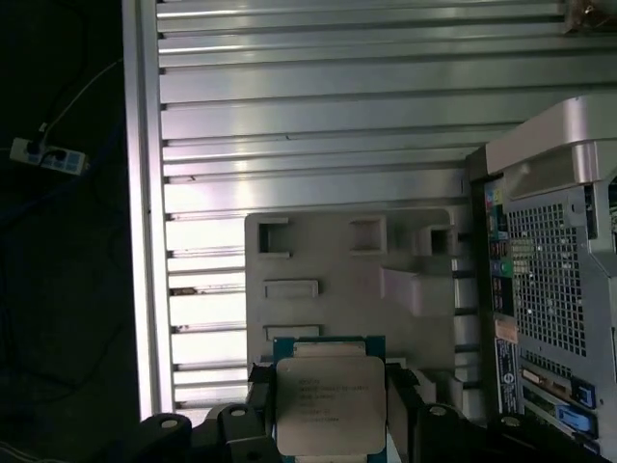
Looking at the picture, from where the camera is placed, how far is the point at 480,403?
0.405 meters

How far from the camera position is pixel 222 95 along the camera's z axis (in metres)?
0.411

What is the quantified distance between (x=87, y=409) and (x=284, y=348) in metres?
1.351

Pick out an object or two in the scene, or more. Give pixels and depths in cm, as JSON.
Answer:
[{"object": "cpu", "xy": [328, 391], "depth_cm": 14.9}]

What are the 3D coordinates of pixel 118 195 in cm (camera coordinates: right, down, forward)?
(-60.0, -13.3, 120.7)

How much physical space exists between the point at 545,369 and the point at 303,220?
10.03 inches

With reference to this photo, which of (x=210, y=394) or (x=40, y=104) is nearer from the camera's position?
(x=210, y=394)

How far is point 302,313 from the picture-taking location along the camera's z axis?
0.396 m

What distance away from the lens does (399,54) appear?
417 millimetres

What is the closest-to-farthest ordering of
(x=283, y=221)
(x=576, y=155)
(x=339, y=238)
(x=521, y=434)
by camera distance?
(x=521, y=434), (x=576, y=155), (x=283, y=221), (x=339, y=238)

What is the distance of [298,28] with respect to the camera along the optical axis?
41.6 cm

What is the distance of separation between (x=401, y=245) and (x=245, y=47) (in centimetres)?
27.2

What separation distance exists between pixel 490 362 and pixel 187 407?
12.62 inches

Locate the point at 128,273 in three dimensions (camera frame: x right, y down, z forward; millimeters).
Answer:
(-563, 115, 1202)

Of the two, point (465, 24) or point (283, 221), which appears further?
point (465, 24)

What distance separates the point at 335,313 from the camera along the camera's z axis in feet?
1.307

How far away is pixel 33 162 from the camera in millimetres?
1189

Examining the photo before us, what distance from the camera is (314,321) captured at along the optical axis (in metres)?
0.397
